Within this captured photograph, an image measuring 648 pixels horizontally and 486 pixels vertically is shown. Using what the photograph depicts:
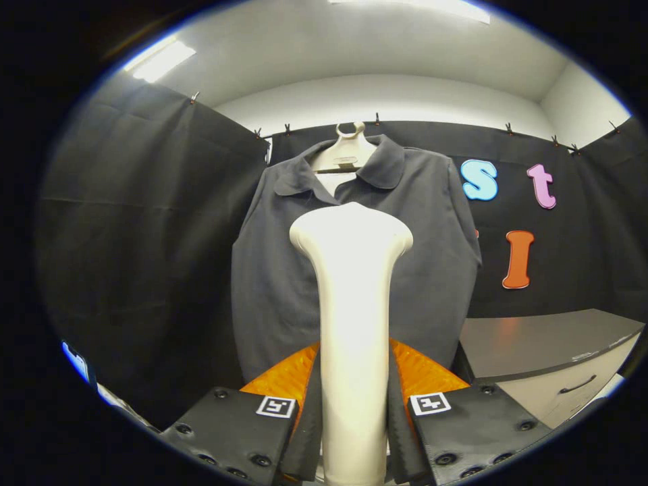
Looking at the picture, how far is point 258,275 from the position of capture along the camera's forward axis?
0.405 metres

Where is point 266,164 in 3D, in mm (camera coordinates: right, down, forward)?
(-419, -636, 1449)

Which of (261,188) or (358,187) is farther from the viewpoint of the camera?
(261,188)

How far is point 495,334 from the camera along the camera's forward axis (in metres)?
0.333

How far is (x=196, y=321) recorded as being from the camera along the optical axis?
2.433ft

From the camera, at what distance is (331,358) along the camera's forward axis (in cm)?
9.9

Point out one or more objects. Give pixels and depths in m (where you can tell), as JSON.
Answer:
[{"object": "grey-topped cabinet", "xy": [545, 341]}, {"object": "pale hanger", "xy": [349, 145]}, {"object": "dark grey collared shirt", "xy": [275, 270], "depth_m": 0.399}, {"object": "cream-white garment steamer", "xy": [353, 297], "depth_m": 0.116}]

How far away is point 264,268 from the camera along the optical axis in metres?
0.406

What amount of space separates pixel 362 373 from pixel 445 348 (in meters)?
0.282

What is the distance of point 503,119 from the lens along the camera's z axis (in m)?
1.044

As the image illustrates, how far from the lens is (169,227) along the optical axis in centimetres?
69.6

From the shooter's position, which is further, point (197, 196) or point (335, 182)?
point (197, 196)

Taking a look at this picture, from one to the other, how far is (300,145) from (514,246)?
4.792ft

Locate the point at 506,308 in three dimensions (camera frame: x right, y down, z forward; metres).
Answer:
(0.896, 0.374, 0.775)

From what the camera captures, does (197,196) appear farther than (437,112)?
No

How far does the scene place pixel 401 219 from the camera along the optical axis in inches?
13.46

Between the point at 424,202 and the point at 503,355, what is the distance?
0.342m

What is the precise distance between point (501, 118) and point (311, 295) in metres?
2.019
